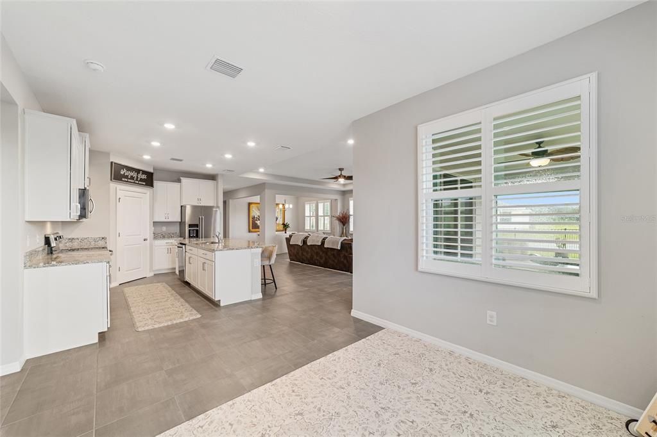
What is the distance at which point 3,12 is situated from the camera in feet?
5.75

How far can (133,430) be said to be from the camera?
1.70 meters

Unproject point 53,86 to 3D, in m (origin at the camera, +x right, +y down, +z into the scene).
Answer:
(-2.76, -1.33, 2.72)

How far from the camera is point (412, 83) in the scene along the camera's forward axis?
2.76 metres

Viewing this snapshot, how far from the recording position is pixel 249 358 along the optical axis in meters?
2.60

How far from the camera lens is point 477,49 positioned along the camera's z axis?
7.27ft

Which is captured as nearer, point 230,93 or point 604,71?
point 604,71

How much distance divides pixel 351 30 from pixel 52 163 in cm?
319

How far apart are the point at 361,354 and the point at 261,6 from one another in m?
2.95

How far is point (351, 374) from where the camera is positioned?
2314 millimetres

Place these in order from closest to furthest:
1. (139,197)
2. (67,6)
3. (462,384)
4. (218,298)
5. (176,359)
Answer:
(67,6), (462,384), (176,359), (218,298), (139,197)

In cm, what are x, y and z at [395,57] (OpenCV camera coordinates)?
(57, -137, 231)

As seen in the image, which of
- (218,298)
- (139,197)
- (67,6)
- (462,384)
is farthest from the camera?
(139,197)

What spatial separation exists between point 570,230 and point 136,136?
218 inches

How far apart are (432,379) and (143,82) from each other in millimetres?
3804

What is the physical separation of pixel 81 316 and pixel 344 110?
149 inches

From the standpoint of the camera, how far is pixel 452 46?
2.16m

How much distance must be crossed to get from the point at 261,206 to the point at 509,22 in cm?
807

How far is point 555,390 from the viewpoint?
82.1 inches

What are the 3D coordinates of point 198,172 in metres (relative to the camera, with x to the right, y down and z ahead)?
(-3.57, -1.26, 7.45)

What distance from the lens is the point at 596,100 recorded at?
1923mm

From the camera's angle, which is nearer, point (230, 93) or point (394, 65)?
point (394, 65)
